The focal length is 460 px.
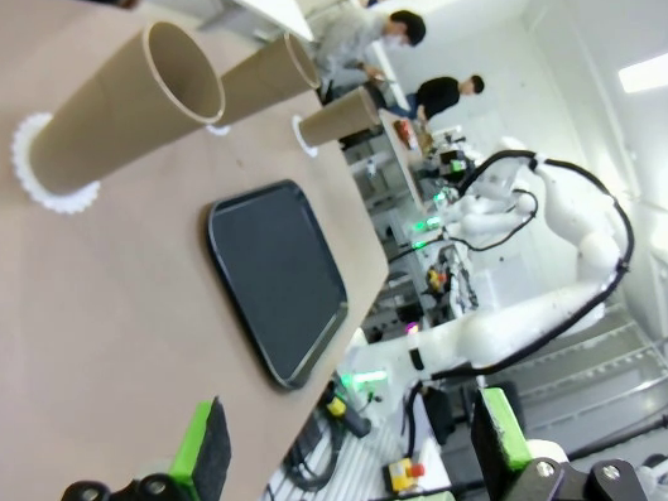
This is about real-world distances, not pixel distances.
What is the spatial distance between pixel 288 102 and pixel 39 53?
64.4cm

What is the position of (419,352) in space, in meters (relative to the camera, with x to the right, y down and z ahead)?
(0.206, 0.244, 1.072)

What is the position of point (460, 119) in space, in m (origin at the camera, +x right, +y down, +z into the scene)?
(1.451, -1.496, 5.001)

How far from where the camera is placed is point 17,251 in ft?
0.954

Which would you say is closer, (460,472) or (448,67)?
(460,472)

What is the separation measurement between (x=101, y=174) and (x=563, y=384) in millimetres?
4622

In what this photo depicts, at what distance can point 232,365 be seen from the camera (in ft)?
1.623

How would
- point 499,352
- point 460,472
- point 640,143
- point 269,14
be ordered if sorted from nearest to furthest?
point 499,352, point 269,14, point 640,143, point 460,472

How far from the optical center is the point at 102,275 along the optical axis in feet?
1.204

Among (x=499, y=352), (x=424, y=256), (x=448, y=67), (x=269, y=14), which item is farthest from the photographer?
(x=448, y=67)

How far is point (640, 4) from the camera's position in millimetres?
2287

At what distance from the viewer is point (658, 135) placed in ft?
9.212

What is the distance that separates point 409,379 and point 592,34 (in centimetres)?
364.4

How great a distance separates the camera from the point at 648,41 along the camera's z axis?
241.8 centimetres

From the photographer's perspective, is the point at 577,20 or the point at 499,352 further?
the point at 577,20

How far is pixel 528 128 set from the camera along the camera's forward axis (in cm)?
475.1

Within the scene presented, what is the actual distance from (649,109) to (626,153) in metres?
0.704

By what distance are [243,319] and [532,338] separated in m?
0.711

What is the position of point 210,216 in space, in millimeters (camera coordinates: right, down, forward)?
(-145, -40, 528)

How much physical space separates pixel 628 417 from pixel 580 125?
3002 millimetres

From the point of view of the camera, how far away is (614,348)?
4014mm

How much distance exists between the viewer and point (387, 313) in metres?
2.841

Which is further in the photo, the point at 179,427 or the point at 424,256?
the point at 424,256
